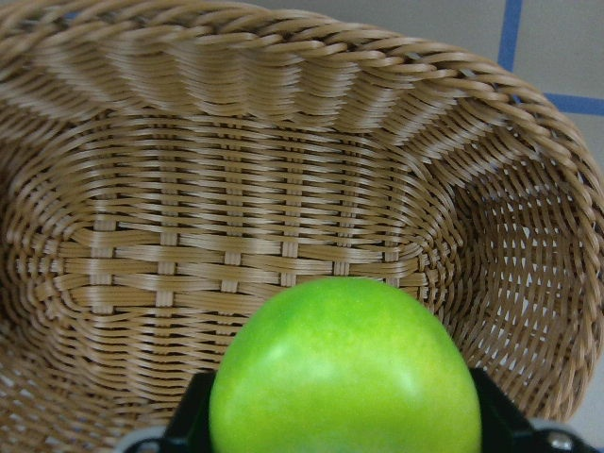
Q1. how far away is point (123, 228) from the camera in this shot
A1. Approximately 23.7 cm

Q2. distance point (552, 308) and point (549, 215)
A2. Approximately 5.0 cm

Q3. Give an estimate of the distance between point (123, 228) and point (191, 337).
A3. Approximately 7.2 cm

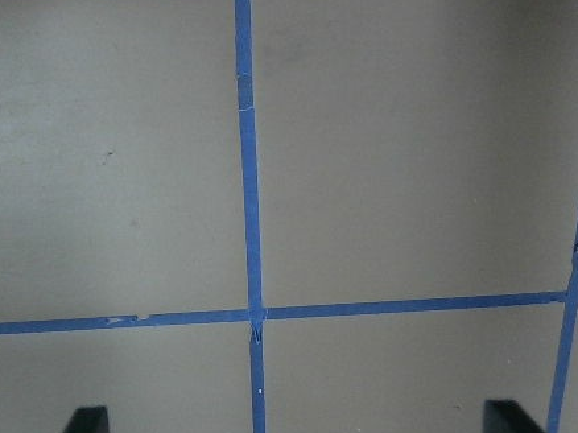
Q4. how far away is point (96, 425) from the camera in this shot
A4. Approximately 13.4 cm

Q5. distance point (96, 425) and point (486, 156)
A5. Approximately 35.5 cm

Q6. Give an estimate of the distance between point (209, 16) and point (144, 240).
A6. Approximately 16.1 cm

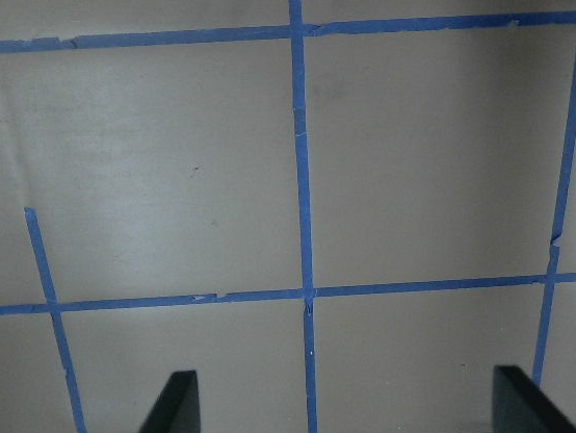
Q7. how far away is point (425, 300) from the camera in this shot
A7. Approximately 47.4 cm

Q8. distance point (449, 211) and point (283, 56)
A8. Approximately 20.4 cm

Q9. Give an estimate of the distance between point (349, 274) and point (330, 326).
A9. Approximately 6.0 cm

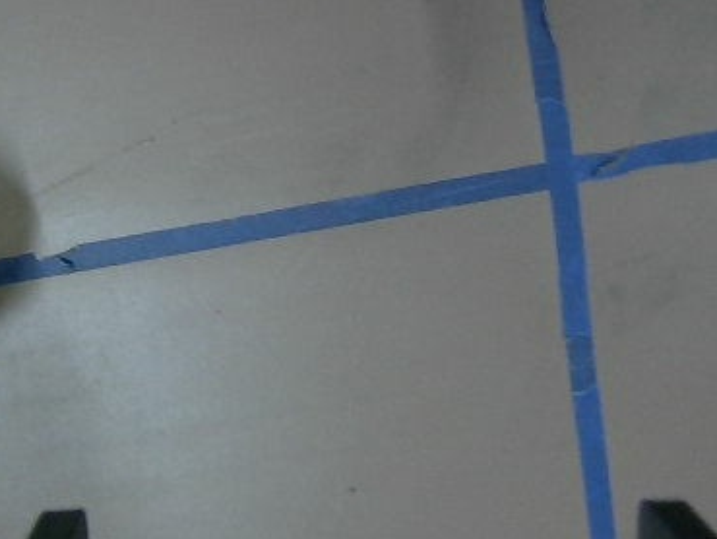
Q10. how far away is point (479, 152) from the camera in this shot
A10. Approximately 31.7 cm

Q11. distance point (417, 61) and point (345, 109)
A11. Approximately 2.9 cm

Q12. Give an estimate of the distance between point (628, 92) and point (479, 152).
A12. Approximately 5.4 cm

